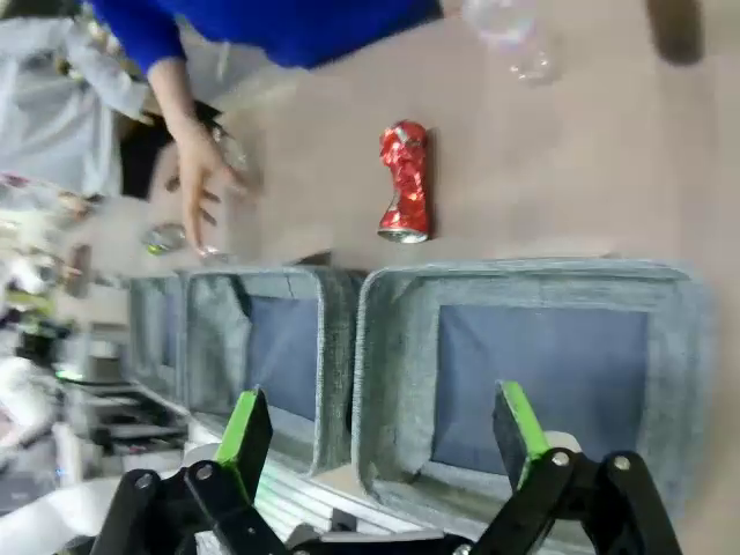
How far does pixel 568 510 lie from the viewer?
0.087 metres

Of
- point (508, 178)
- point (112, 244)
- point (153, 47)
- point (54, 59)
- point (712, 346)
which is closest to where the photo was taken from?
point (712, 346)

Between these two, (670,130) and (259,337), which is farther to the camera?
(259,337)

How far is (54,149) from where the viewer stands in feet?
2.536

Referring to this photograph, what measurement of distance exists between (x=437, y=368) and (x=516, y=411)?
29.6cm

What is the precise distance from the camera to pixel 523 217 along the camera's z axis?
1.230ft

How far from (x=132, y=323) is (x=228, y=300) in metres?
0.359

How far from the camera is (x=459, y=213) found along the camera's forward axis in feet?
1.371

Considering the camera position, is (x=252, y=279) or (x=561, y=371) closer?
(x=561, y=371)

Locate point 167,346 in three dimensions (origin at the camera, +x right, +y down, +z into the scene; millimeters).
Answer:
(-420, 125, 790)

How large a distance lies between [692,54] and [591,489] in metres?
0.403

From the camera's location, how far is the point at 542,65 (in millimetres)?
362

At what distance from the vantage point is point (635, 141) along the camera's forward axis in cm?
30.5

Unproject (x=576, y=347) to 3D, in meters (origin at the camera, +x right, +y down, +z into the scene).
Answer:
(0.177, 0.053, 0.327)

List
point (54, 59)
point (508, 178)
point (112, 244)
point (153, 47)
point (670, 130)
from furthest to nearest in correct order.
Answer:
point (112, 244)
point (54, 59)
point (153, 47)
point (508, 178)
point (670, 130)

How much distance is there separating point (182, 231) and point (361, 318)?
597mm

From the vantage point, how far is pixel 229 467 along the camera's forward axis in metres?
0.095

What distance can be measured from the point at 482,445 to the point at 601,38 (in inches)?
16.60

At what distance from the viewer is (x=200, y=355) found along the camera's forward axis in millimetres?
595

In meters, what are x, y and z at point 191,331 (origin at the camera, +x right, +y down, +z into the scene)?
(-0.268, 0.068, 0.586)

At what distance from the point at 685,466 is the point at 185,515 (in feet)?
1.011

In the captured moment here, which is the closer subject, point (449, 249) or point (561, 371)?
point (561, 371)

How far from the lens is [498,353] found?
1.215 ft
